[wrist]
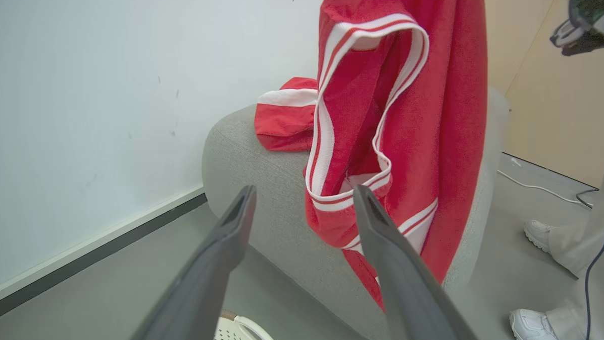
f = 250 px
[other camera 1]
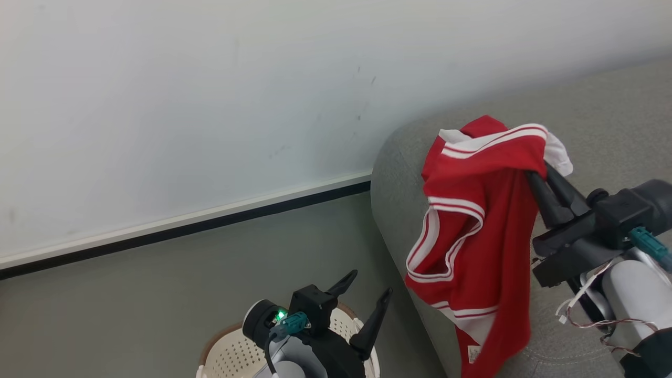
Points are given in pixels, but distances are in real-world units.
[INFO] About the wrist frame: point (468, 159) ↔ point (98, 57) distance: 58 cm
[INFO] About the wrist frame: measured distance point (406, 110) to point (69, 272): 74 cm
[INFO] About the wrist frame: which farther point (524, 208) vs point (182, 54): point (524, 208)
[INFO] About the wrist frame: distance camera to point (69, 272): 51 cm
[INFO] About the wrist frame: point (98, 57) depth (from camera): 43 cm
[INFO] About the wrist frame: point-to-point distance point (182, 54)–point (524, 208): 131 cm
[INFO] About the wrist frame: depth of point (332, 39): 16 cm
